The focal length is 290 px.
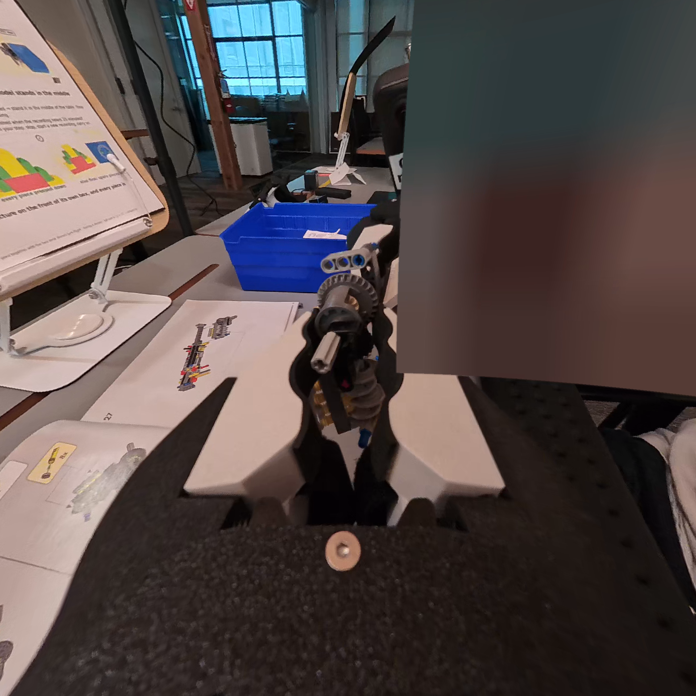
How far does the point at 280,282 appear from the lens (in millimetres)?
518

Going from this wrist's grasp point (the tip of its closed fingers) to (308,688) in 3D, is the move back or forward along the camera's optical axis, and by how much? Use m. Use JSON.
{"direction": "back", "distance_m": 0.116}

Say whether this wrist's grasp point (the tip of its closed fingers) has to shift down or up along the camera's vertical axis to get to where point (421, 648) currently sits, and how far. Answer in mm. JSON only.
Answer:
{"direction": "down", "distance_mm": 56}

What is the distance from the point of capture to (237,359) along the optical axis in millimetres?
386

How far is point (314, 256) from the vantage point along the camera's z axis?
475 millimetres

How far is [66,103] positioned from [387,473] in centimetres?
56.0

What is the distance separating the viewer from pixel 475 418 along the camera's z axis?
0.08m

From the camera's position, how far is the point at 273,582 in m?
0.05

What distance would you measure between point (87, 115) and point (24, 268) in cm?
24.1

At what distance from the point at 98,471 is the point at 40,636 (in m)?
0.10

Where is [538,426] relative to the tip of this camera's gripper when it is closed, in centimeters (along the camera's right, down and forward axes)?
(18.6, 9.1, 13.2)

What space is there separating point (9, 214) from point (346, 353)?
402 mm

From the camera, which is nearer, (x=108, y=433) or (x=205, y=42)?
(x=108, y=433)

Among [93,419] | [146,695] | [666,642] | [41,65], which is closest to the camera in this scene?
[146,695]

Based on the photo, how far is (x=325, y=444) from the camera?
28.3 cm

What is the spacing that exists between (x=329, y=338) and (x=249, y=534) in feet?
0.23

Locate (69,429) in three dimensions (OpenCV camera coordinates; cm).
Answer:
(-26.2, 7.6, 27.4)

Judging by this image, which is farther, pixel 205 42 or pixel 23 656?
pixel 205 42

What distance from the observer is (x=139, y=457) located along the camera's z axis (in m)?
0.26

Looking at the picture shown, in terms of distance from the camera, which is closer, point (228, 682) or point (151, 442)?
point (228, 682)

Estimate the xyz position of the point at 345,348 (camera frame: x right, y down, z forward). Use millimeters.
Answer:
(-1, 0, 123)

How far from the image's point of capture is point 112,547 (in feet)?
0.17

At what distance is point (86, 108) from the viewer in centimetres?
37.5

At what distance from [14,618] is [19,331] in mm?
422

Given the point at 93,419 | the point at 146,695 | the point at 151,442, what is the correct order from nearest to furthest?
the point at 146,695 → the point at 151,442 → the point at 93,419

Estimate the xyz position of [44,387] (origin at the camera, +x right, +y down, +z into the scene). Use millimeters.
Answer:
(-362, 47, 348)

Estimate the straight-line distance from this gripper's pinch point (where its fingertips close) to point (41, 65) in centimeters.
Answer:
51.2
